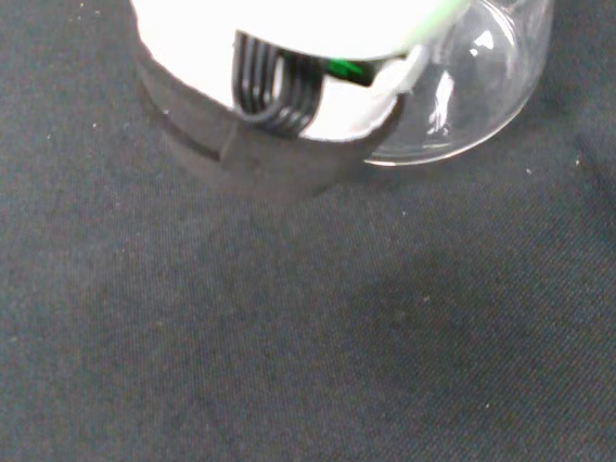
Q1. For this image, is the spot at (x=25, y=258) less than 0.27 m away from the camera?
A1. yes

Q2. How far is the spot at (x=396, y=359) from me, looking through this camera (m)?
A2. ~0.129 m

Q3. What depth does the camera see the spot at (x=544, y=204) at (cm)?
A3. ~14.2 cm

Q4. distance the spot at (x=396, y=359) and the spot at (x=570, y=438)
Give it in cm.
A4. ~3.4 cm

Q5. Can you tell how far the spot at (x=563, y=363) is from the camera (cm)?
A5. ~12.4 cm

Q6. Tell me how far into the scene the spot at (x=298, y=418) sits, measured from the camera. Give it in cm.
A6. ~12.6 cm

